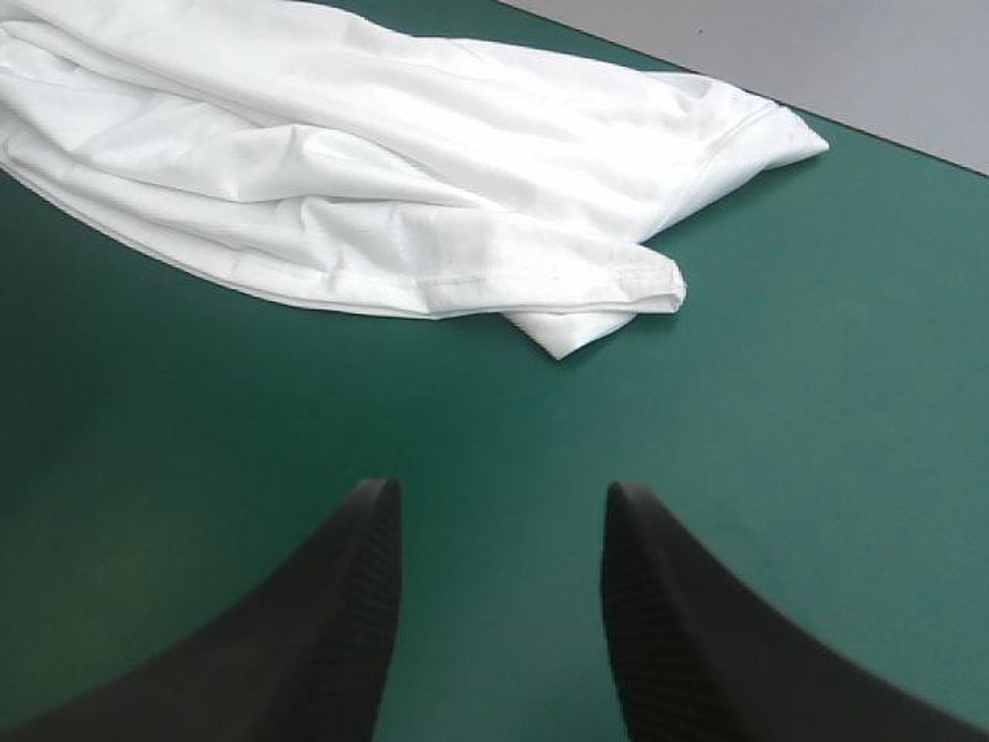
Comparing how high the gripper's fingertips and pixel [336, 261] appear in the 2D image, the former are lower.
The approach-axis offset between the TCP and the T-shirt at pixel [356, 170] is 31.4 centimeters.
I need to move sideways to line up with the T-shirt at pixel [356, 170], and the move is 7.6 centimeters to the left.
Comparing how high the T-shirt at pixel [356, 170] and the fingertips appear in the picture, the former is higher.
